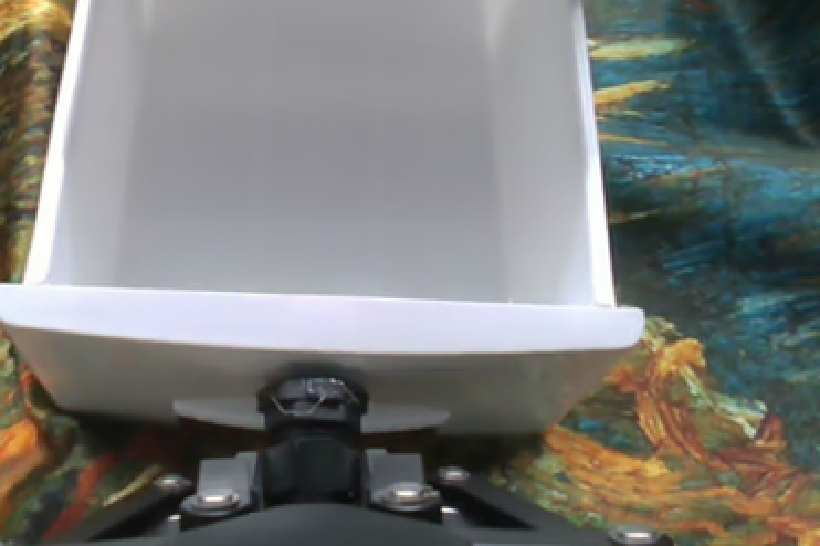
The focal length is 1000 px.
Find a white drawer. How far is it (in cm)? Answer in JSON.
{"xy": [321, 138], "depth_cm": 37.3}
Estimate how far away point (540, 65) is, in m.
0.34
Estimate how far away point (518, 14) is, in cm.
36.6
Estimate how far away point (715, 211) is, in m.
0.36
